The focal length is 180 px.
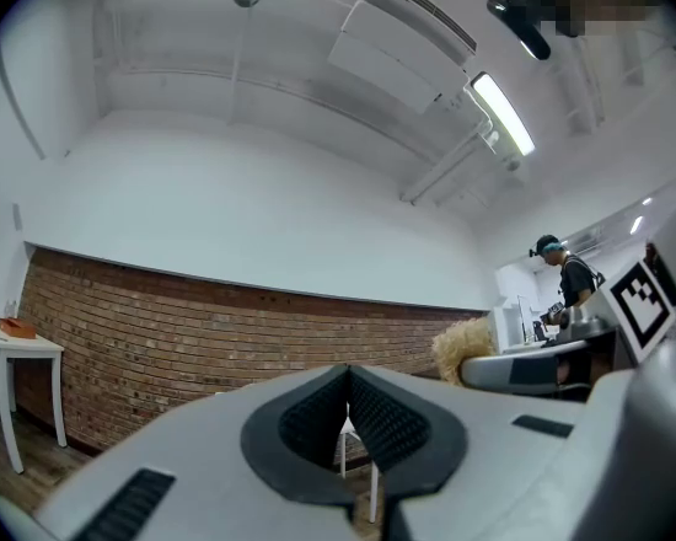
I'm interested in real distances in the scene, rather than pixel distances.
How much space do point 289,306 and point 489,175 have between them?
3.43m

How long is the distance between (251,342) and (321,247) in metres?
0.90

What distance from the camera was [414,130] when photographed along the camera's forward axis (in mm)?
1858

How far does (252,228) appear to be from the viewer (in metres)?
1.32

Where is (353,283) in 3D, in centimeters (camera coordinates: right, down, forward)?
(12.8, 10.8, 153.4)

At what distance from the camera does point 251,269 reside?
47.94 inches

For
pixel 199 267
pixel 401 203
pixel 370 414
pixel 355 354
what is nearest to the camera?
pixel 370 414

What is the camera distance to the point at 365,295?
154.5 cm

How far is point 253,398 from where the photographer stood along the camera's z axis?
64 millimetres

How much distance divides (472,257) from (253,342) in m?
3.35

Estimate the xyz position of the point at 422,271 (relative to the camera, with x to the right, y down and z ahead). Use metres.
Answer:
(0.952, 0.005, 1.985)

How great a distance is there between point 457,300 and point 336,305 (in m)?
1.68

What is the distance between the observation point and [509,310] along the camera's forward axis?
2.74 m

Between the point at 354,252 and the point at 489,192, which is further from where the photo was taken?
the point at 489,192

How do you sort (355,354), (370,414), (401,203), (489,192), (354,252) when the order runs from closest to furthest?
1. (370,414)
2. (355,354)
3. (354,252)
4. (401,203)
5. (489,192)

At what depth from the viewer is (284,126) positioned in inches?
68.32

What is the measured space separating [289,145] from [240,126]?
592 millimetres

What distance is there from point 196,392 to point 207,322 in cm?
47.5

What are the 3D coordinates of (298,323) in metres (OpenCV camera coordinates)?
(-0.305, 0.406, 1.368)

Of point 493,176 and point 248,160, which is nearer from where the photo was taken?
point 248,160

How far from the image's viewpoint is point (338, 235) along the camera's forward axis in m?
1.64

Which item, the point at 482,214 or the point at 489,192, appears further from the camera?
the point at 482,214

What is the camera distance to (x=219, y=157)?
1371mm
